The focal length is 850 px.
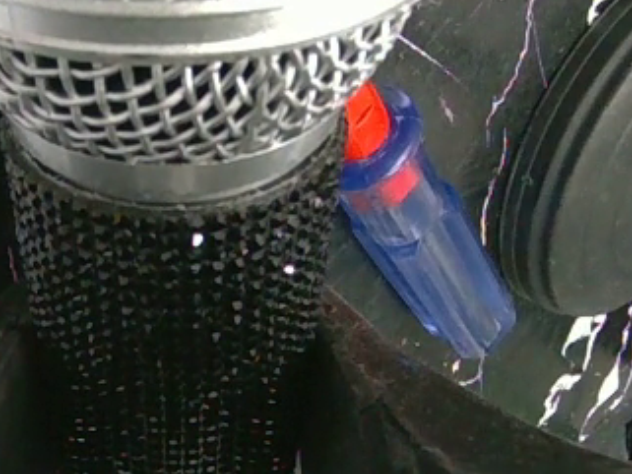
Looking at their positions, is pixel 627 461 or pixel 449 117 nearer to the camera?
pixel 627 461

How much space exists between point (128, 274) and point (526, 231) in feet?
0.525

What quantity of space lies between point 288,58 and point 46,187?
1.24 inches

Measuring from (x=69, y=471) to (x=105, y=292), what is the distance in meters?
0.024

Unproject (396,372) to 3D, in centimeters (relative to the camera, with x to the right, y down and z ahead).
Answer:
(0.8, 1.4, 9.4)

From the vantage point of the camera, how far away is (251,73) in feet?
0.251

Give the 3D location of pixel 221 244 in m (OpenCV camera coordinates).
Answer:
(-0.010, 0.001, 0.092)

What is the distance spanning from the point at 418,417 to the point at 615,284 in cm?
19.8

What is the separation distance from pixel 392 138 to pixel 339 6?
0.085 m

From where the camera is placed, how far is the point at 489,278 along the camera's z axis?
22.0 centimetres

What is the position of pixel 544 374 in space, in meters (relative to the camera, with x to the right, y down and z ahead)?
(0.077, 0.047, 0.312)

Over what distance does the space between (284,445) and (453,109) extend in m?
0.136

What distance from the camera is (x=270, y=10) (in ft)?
0.239

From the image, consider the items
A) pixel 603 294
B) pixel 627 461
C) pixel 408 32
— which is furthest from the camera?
pixel 603 294

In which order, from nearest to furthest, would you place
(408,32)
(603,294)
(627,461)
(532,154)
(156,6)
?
(627,461), (156,6), (408,32), (532,154), (603,294)

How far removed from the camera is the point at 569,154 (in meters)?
0.220

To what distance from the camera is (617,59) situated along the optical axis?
21.6 centimetres

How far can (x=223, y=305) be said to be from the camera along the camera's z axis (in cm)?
9.7

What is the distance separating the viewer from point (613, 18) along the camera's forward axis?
219 mm

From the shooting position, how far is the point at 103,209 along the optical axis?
88 millimetres

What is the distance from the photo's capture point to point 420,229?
0.187 metres

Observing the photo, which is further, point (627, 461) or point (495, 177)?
point (495, 177)

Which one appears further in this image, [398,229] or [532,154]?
[532,154]
